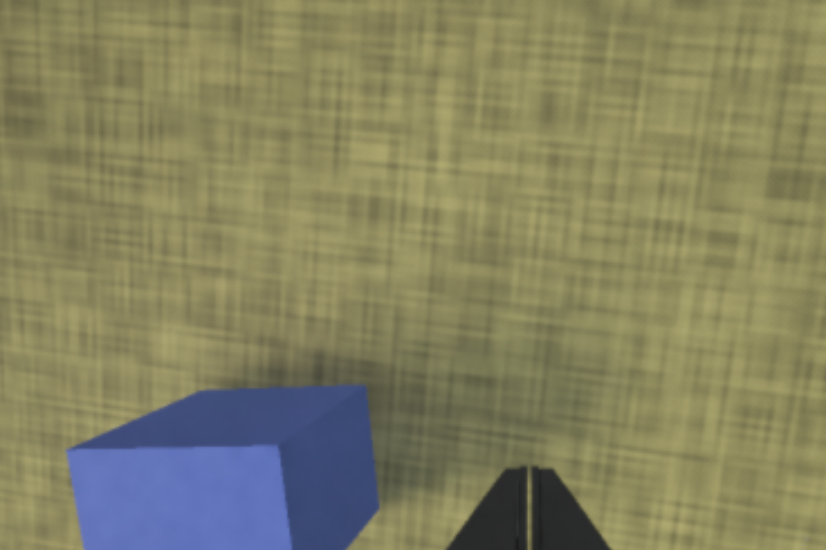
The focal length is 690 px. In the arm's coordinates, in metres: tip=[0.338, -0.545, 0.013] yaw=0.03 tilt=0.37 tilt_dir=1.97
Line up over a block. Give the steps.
Block: at (225, 497)
Going straight down, the gripper lands at: (566, 379)
Error right in the image ≈ -0.083 m
Error up in the image ≈ -0.020 m
Image right, in the arm's axes = (cos(yaw), sin(yaw)) = (cos(0.03), sin(0.03)) = (1.000, 0.030)
Image up, in the arm's axes = (-sin(yaw), cos(yaw)) = (-0.030, 1.000)
Move = error right * image right + error up * image up = -0.083 * (1.000, 0.030) + (-0.020) * (-0.030, 1.000) = (-0.082, -0.022) m
Goal = tip + move = (0.338, -0.545) + (-0.082, -0.022) = (0.256, -0.567) m
Length of the move = sqrt((-0.082)^2 + (-0.022)^2) = 0.085 m
Lined up already (within 0.02 m)? 0.085 >= 0.02, so no
